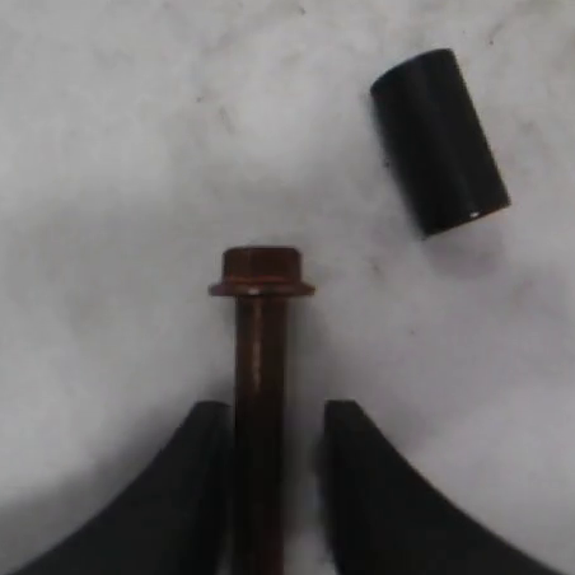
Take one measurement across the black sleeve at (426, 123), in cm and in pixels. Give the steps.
Physical size ~ 3.2 cm
Edge pixels: (403, 63), (465, 223)
Size in pixels = sqrt((465 - 403)**2 + (223 - 63)**2) = 172 px
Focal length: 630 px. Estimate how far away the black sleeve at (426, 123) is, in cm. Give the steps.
Distance = focal length * physical size / size in pixels = 630 * 3.2 / 172 = 11.7 cm
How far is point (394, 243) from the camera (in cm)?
13.2
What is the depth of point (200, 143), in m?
0.127
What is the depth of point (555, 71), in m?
0.141
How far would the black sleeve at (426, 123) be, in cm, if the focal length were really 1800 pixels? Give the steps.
Distance = focal length * physical size / size in pixels = 1800 * 3.2 / 172 = 33.5 cm
